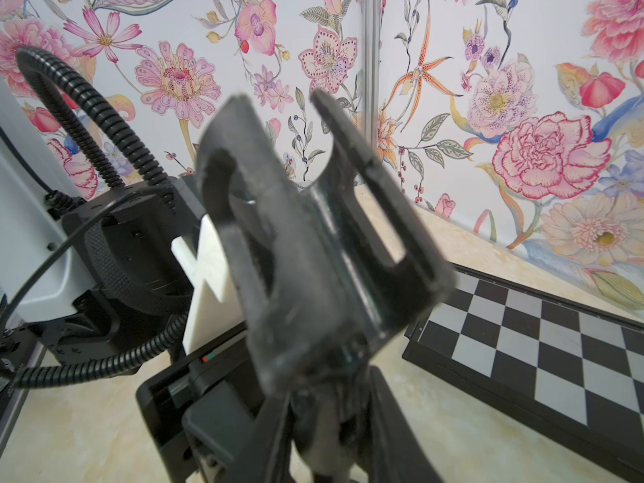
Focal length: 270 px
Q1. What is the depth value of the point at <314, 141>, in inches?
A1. About 28.3 in from the camera.

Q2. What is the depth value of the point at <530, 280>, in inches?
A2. About 16.3 in from the camera.

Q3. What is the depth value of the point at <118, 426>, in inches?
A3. About 11.7 in from the camera.

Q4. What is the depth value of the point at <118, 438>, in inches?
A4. About 11.3 in from the camera.

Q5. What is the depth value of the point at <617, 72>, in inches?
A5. About 12.6 in from the camera.

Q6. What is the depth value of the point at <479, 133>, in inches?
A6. About 19.5 in from the camera.

